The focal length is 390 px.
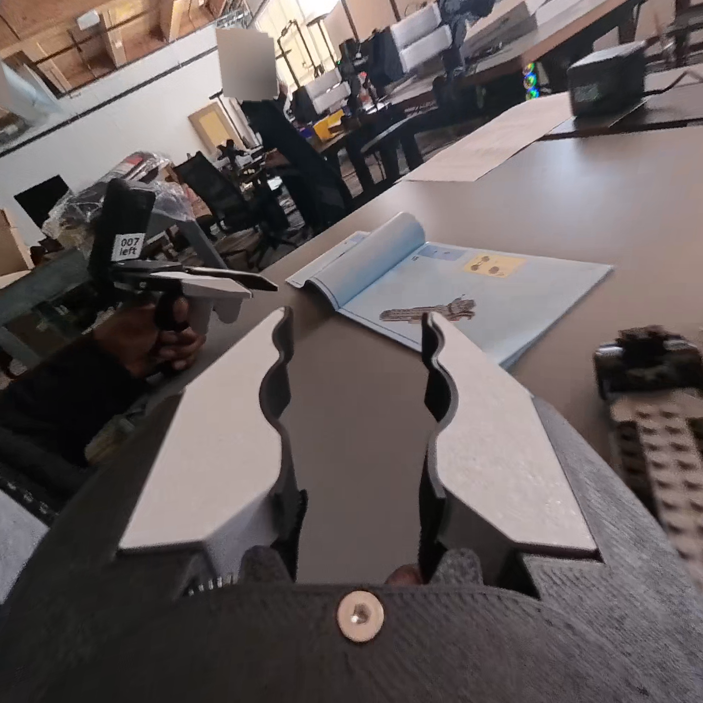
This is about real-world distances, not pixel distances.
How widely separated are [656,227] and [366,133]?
1.72 meters

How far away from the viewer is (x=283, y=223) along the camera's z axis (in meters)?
3.69

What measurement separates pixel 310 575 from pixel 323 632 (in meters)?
0.16

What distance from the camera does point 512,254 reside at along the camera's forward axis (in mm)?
324

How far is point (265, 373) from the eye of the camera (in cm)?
10.0

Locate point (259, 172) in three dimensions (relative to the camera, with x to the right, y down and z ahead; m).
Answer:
(-0.727, -1.440, 3.125)

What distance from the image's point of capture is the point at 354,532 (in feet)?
0.65

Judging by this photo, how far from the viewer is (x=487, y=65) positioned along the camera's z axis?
1.11 metres

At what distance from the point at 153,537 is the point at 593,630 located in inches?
2.62

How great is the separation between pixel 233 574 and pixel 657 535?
0.07m

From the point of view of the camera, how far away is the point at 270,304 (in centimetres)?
48.8

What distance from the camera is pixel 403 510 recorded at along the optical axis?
19.5 centimetres

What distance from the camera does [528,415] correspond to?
0.289 feet

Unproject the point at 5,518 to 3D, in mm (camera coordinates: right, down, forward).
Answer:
(-232, 112, 269)

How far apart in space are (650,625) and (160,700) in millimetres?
64

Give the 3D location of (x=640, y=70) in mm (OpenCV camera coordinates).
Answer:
(331, -321, 431)

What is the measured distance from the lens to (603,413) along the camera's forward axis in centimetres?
18.4

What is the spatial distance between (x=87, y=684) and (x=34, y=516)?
336 mm
